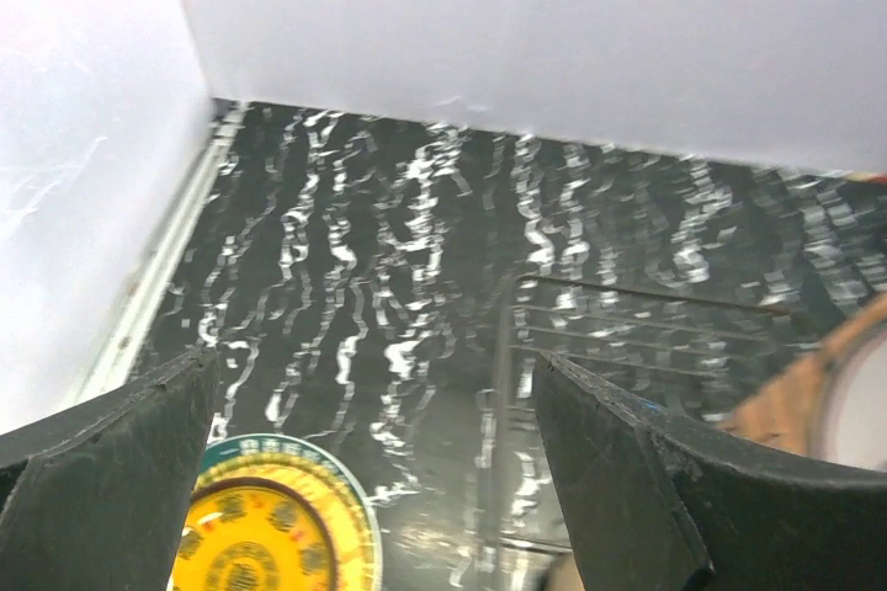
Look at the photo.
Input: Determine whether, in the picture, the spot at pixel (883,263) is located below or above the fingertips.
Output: above
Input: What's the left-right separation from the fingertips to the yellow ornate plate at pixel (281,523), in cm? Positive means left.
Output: 7.8
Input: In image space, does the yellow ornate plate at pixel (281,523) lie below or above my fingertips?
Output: below
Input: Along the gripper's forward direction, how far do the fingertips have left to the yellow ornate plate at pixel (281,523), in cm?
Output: 5.2
